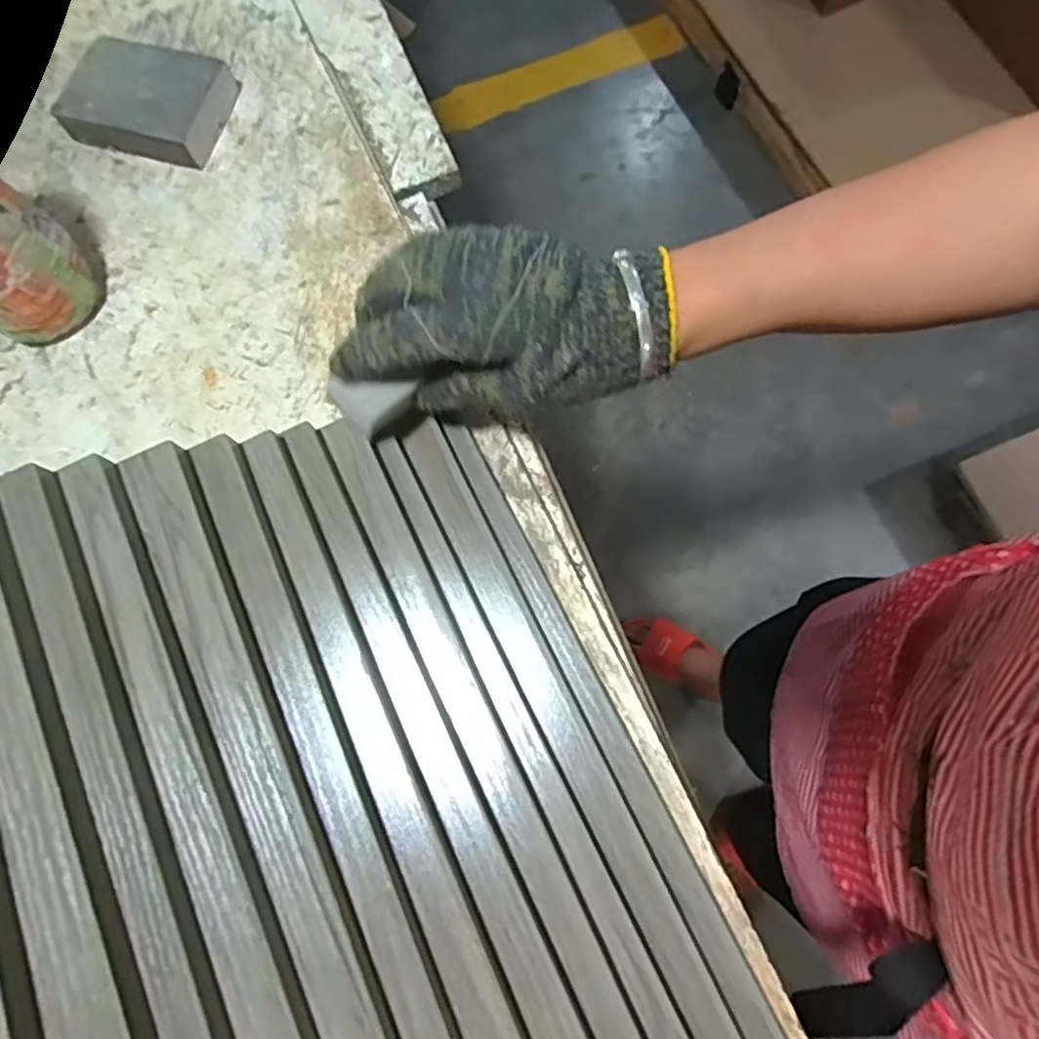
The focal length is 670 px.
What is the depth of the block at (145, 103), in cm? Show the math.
Edges: (67, 81), (230, 118)
True size ≈ 11.1 cm
Apparent size = √((230 - 67)² + (118 - 81)²) = 167 px
Distance = focal length · true size / apparent size = 670 · 11.1 / 167 = 44.5 cm
